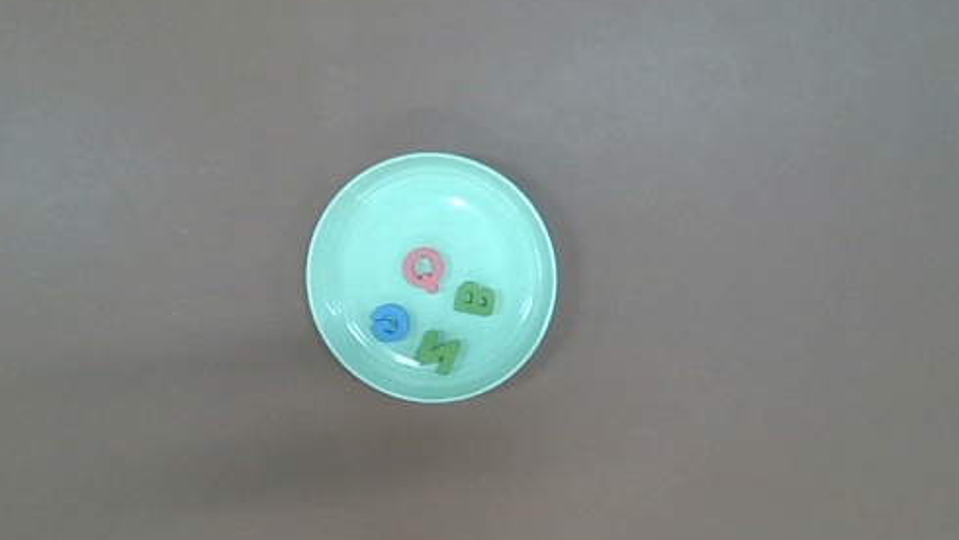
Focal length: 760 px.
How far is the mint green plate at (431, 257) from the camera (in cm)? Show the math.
Physical size ≈ 19.8 cm
Opposite edges: (432, 153), (432, 402)
Size in the image = 402 - 153 = 249 px
Distance = focal length × physical size / size in the image = 760 × 19.8 / 249 = 60.4 cm
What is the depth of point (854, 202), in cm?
59.7
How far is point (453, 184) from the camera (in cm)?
60.4
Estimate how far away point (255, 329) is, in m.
0.638
